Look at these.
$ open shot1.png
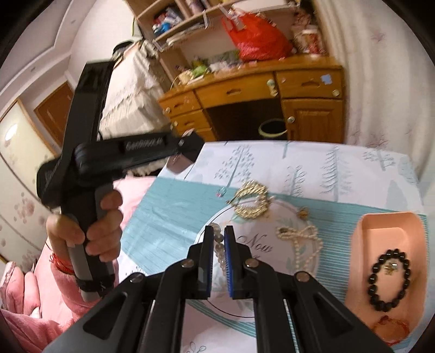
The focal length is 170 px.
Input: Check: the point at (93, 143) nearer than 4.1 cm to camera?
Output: No
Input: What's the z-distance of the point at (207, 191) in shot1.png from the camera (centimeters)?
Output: About 35.5 cm
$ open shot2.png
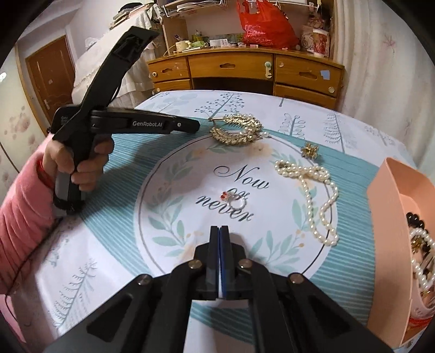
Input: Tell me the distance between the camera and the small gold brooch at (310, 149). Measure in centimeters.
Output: About 16.7 cm
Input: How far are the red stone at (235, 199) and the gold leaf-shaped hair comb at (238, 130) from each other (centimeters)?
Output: About 11.7 cm
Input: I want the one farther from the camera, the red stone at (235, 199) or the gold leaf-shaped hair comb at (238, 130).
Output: The gold leaf-shaped hair comb
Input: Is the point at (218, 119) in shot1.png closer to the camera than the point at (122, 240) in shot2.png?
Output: No
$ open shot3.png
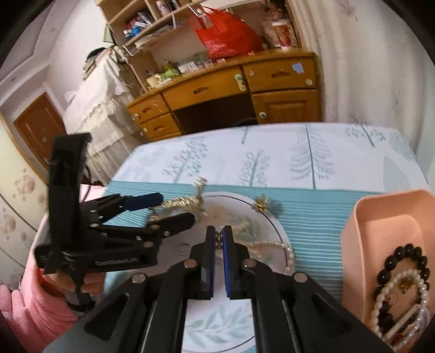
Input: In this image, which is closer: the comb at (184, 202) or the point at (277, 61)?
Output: The comb at (184, 202)
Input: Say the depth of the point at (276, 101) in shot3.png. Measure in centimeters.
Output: About 70.8 cm
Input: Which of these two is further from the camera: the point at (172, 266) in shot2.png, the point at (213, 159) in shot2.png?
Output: The point at (213, 159) in shot2.png
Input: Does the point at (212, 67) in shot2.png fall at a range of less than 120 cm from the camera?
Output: Yes
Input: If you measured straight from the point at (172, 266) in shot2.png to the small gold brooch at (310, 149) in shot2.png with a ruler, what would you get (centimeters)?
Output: About 18.4 cm
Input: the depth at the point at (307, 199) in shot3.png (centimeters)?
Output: About 17.0 cm
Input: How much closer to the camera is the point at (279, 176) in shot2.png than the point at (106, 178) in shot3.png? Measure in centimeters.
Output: 144.9 cm
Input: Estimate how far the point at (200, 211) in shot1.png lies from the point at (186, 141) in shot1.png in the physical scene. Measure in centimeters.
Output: About 17.1 cm
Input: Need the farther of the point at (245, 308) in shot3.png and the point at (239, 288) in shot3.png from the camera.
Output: The point at (245, 308) in shot3.png
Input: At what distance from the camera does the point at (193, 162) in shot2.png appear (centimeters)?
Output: About 19.1 cm
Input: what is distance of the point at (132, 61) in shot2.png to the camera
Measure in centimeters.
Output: About 10.3 cm
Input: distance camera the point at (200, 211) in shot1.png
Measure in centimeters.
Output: About 32.8 cm
